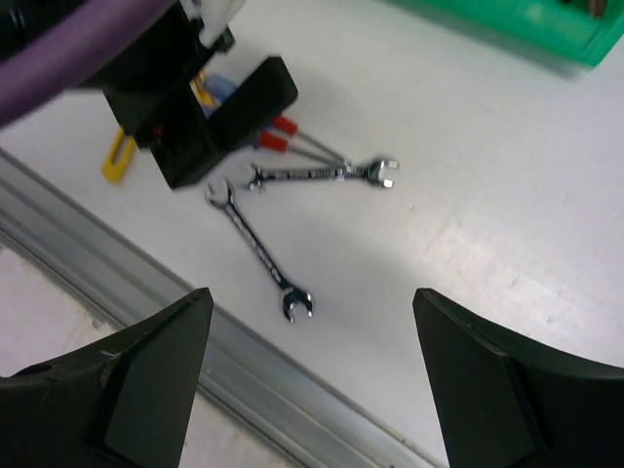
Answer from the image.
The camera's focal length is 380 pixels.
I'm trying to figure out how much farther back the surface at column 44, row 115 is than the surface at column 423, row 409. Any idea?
97 mm
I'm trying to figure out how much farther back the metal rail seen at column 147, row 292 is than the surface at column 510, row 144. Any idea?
70 mm
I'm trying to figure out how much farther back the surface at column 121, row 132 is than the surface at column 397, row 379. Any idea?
64 mm
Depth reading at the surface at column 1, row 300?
407 mm
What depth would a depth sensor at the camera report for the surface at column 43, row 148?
413 mm
